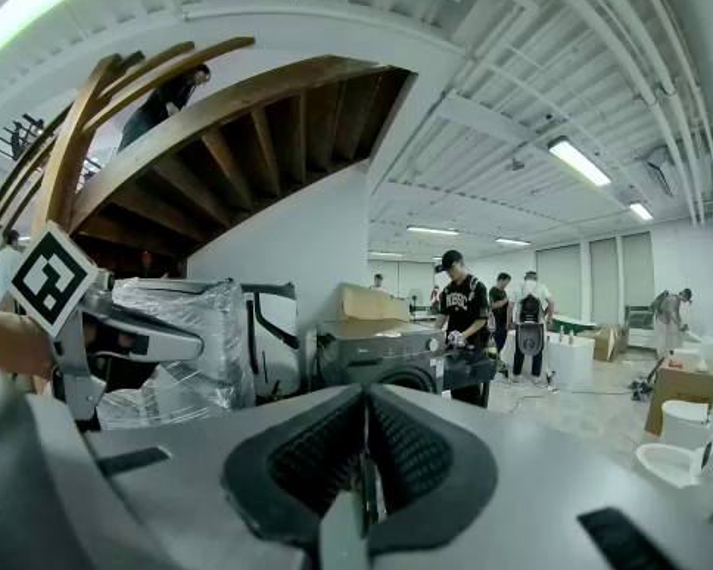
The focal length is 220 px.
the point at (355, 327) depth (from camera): 48.0 inches
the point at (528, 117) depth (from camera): 52.6 inches
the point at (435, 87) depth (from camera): 41.4 inches
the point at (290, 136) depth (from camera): 51.1 inches
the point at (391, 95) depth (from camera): 51.6 inches
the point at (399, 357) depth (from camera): 39.2 inches
